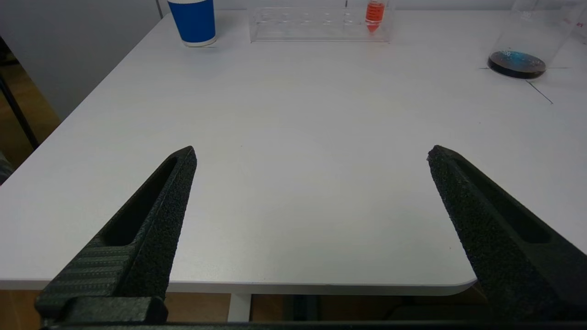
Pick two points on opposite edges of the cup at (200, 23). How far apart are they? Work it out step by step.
Real span ≈ 6.4 cm
Opposite edges: (175, 23), (215, 23)
Apparent span = 215 − 175 = 40 px
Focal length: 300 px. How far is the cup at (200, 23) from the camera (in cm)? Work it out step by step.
Distance from the camera = focal length × real span / apparent span = 300 × 6.4 / 40 = 48.0 cm
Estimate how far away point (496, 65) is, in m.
0.433
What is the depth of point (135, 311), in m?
0.059
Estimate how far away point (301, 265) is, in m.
0.220
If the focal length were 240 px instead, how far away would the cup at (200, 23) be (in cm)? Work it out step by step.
Distance from the camera = focal length × real span / apparent span = 240 × 6.4 / 40 = 38.4 cm
